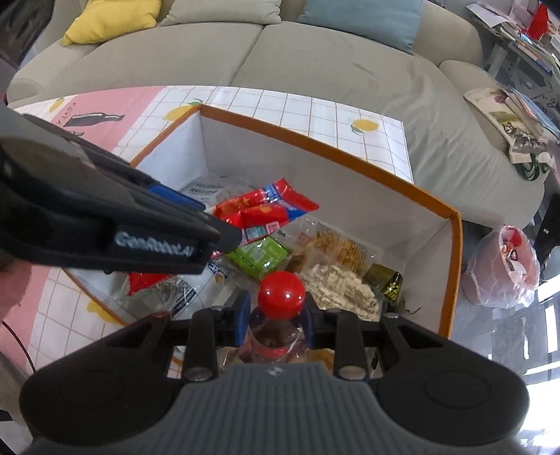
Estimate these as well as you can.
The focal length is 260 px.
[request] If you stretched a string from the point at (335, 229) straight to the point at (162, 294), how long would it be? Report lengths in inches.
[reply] Around 8.1 in
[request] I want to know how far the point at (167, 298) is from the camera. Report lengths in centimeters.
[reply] Around 20.7 cm
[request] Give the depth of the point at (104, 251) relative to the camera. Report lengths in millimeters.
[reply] Around 61 mm
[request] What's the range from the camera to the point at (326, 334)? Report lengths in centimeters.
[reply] Around 9.1 cm
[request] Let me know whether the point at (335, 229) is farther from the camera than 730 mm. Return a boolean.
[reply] False
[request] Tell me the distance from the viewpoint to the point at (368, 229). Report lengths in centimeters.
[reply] Around 28.5 cm
